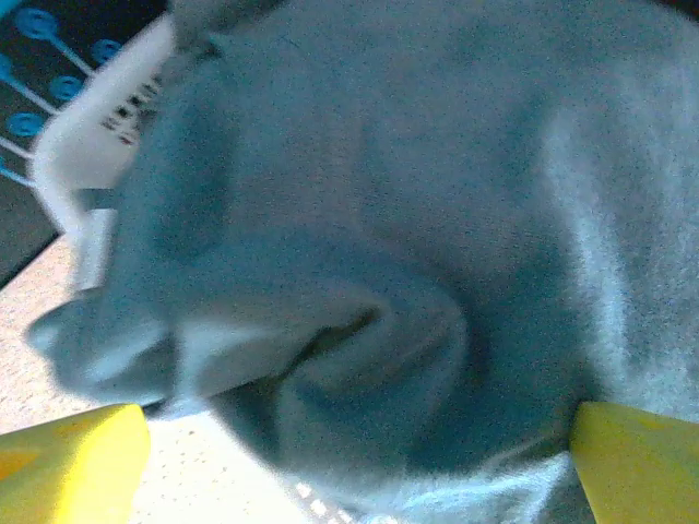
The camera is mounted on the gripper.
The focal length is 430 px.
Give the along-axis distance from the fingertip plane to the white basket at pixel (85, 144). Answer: 18.8 cm.
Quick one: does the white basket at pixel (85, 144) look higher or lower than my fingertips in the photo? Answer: Higher.
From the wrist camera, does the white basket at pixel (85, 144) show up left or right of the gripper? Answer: Left.
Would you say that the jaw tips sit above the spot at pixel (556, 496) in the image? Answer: Yes.
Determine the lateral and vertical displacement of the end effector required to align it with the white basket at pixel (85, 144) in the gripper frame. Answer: 16.0 cm left and 2.6 cm up.
